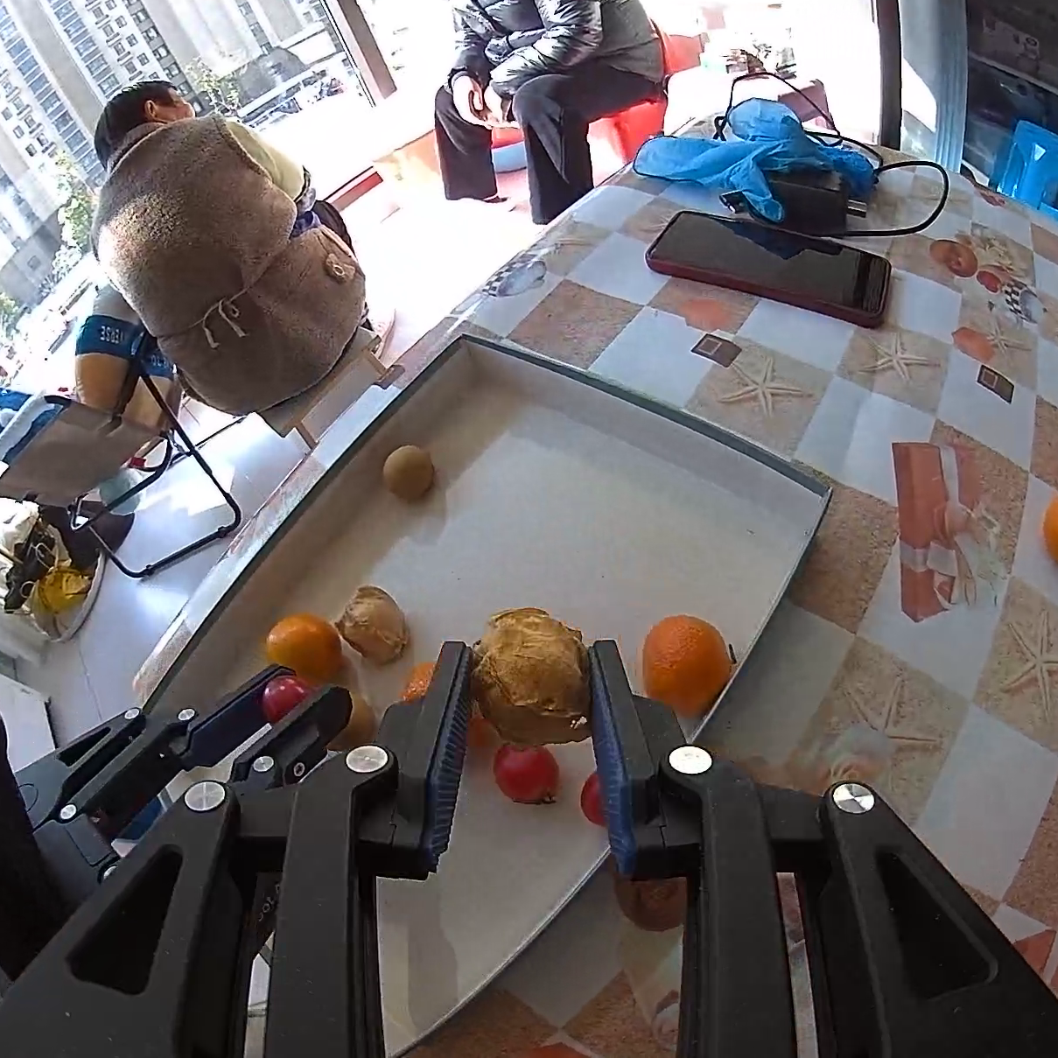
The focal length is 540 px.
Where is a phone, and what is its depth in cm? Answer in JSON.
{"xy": [813, 273], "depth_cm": 28.3}
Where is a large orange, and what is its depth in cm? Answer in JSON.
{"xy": [687, 664], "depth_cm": 17.0}
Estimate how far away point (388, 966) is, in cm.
16.0
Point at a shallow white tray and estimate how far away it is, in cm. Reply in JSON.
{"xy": [579, 499], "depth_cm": 25.1}
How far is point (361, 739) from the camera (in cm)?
20.2
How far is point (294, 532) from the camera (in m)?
0.255
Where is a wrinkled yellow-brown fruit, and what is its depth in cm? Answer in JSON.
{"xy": [531, 661], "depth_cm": 10.2}
